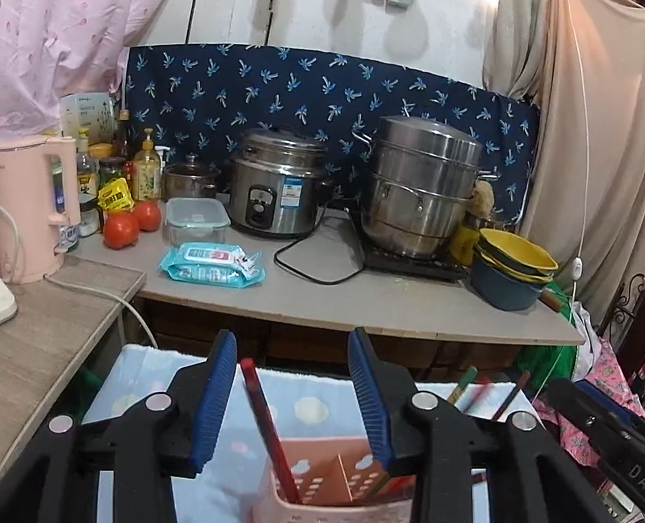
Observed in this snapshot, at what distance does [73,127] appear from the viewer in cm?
72.1

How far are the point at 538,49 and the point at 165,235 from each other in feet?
4.352

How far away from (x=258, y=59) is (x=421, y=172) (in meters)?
0.613

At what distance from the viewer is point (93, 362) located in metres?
0.483

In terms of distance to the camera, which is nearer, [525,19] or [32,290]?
[32,290]

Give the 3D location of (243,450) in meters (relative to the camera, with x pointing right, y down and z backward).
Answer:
(-0.087, 0.221, -0.346)

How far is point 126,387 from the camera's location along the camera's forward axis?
37.0 cm

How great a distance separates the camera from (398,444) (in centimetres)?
6.8

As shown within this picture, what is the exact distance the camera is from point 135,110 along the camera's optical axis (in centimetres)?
95.6

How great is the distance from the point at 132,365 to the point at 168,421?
0.422m

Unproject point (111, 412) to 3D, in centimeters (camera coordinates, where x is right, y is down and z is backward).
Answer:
(-25.1, 19.0, -32.8)

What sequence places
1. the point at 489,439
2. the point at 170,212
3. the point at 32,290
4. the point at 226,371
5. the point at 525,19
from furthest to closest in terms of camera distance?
the point at 525,19 > the point at 170,212 > the point at 32,290 > the point at 226,371 > the point at 489,439

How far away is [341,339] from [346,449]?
1.606 ft

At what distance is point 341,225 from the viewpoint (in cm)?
107.3

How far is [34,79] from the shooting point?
1.609 ft

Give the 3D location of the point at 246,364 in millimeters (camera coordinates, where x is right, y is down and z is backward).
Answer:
(-43, 61, -190)

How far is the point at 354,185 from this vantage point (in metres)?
1.125

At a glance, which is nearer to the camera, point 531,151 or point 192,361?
point 192,361

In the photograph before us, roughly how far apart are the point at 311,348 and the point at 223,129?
738 millimetres

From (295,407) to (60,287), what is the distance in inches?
16.93

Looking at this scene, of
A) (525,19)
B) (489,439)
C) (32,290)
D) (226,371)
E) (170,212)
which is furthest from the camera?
(525,19)

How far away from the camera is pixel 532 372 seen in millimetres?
863

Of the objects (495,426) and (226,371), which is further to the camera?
(226,371)
